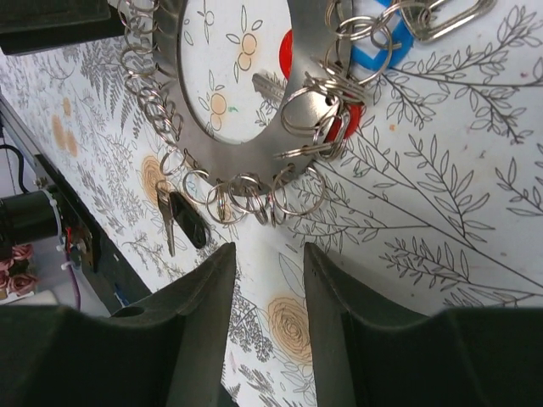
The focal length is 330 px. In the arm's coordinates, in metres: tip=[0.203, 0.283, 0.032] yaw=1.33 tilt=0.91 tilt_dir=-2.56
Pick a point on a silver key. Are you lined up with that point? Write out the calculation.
Silver key: at (270, 91)
Where the gripper would land if lowered vertically: (296, 238)
Offset right in the picture ≈ -0.015 m
Offset up in the picture ≈ 0.067 m
Picture right, in the arm's axes = (cos(yaw), sin(yaw)) = (cos(1.33), sin(1.33)) = (0.238, 0.971)
Picture up, in the arm's axes = (-sin(yaw), cos(yaw)) = (-0.971, 0.238)
Move = offset right × picture right + offset up × picture up = -0.015 × (0.238, 0.971) + 0.067 × (-0.971, 0.238) = (-0.069, 0.001) m
New position = tip + move = (0.203, 0.283) + (-0.069, 0.001) = (0.134, 0.284) m
Length of the move = √((-0.069)² + 0.001²) = 0.069 m
Lined up (within 0.02 m)? 0.069 ≥ 0.02, so no
